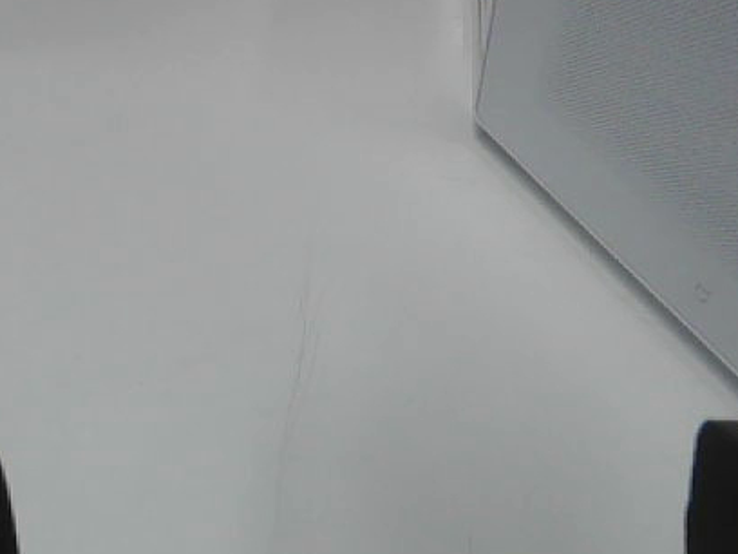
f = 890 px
[INFO] range to pixel column 315, row 391: 0.426 meters
[INFO] camera-nearest of pixel column 170, row 314 and pixel column 199, row 553: Pixel column 199, row 553
[INFO] lens-to-pixel column 319, row 417 distance: 0.417 meters
[INFO] pixel column 71, row 279 z-depth: 0.466 meters
[INFO] camera-to-pixel column 617, row 466 distance: 0.405 meters
